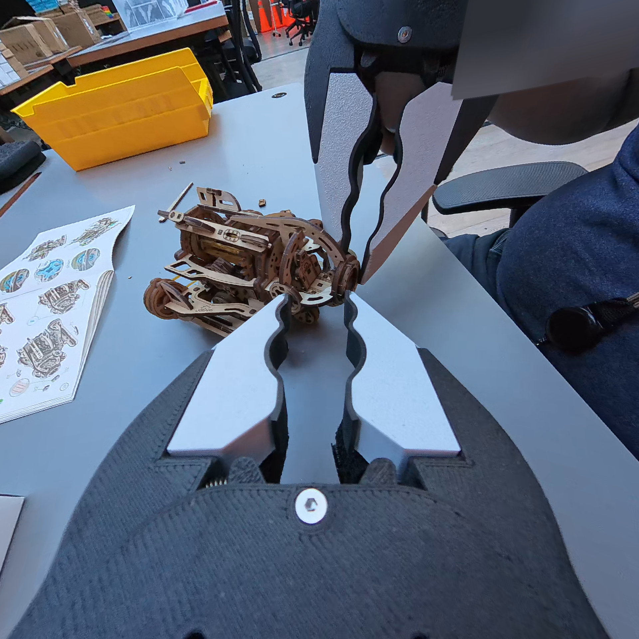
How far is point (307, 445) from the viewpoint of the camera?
0.159m

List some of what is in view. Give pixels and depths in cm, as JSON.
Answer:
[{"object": "grey table", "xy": [263, 145], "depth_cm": 44.9}, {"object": "light curved plate", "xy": [313, 298], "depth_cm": 15.3}, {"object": "hub", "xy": [347, 277], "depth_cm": 14.8}, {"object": "partly built wooden model", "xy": [242, 263], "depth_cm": 16.9}, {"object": "yellow bin", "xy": [117, 104], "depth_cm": 44.9}, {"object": "open instruction booklet", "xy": [52, 304], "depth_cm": 25.9}]

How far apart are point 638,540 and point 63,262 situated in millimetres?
496

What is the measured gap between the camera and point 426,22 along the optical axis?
11.6cm

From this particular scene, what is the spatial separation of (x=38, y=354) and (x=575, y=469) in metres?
0.385

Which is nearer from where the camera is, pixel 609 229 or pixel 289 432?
pixel 289 432

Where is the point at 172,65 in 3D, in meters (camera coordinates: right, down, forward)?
(-0.314, -0.541, 0.571)

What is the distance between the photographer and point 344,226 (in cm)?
15.2

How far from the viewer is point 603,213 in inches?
7.74

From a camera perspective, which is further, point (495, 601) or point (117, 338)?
point (117, 338)

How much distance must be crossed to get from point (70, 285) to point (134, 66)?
583 millimetres

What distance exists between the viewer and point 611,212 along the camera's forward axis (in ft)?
0.632

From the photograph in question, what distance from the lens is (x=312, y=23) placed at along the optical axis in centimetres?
460.6

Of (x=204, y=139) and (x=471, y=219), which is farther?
(x=471, y=219)

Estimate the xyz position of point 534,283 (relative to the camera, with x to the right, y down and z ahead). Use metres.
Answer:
(0.188, -0.031, 0.234)

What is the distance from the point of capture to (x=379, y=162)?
37.4 centimetres

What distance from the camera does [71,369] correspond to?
8.63 inches

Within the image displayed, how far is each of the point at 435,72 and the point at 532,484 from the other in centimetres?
16.2
